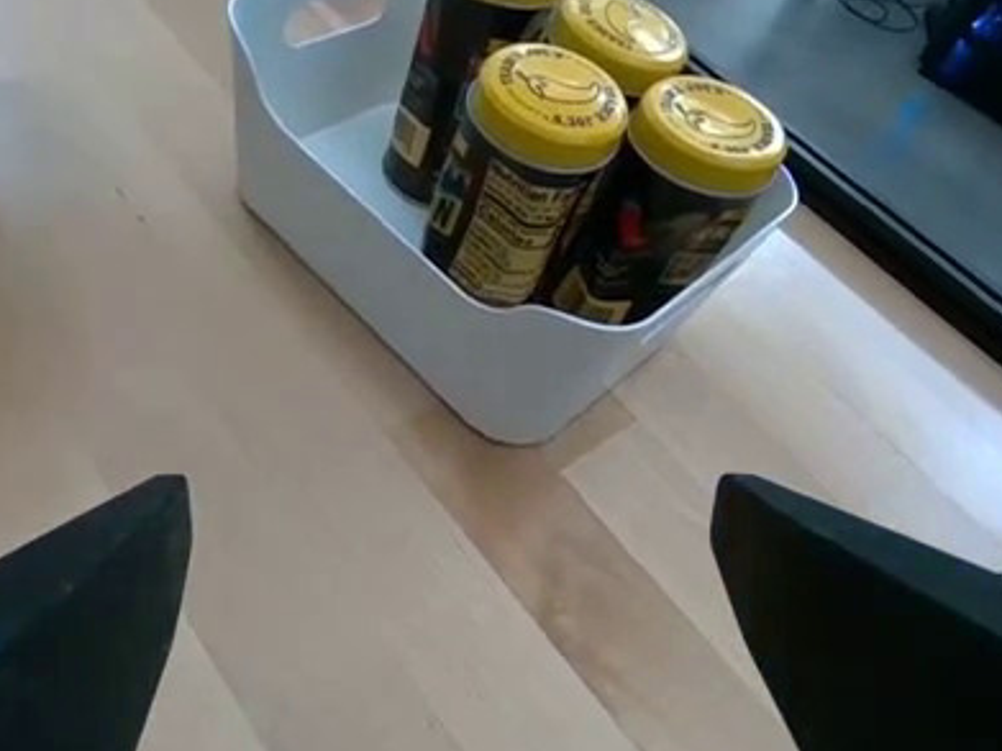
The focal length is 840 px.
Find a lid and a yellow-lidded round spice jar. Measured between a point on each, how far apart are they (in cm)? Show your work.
Lid: pixel (708, 137), depth: about 25.8 cm
Yellow-lidded round spice jar: pixel (544, 121), depth: about 24.6 cm
Offset across the image: about 5.4 cm
Depth offset = 25.8 - 24.6 = 1.2 cm
Total distance = sqrt(offset across the image^2 + depth offset^2) = sqrt(5.4^2 + 1.2^2) = 5.5 cm
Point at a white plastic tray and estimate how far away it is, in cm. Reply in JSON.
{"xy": [521, 365], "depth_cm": 27.1}
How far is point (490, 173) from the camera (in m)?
0.264
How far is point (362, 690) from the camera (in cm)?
24.8
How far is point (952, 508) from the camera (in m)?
0.337
